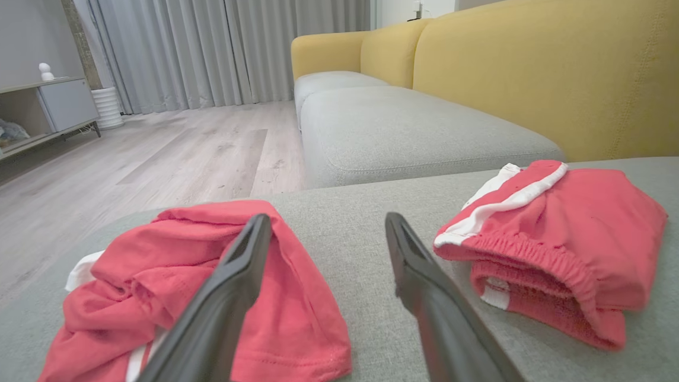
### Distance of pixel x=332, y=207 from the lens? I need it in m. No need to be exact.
0.36 metres

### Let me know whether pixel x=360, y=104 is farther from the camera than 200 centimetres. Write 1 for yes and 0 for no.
0

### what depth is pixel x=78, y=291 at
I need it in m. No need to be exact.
0.19 metres

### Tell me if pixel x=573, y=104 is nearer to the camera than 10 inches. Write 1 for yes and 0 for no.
0

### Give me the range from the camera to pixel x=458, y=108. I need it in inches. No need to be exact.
37 inches

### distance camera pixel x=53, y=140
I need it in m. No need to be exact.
2.33 metres

